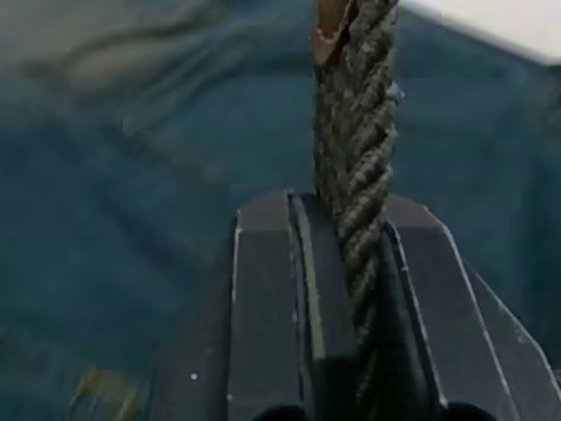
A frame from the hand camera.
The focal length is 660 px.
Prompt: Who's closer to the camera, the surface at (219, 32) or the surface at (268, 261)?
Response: The surface at (268, 261).

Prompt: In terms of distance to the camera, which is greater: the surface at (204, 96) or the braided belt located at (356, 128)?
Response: The surface at (204, 96).

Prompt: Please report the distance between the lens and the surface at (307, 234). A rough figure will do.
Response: 73 mm.

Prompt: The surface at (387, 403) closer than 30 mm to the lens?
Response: No.

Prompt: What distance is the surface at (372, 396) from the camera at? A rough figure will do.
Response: 65 mm.

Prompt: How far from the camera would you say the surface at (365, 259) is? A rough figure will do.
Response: 69 mm.

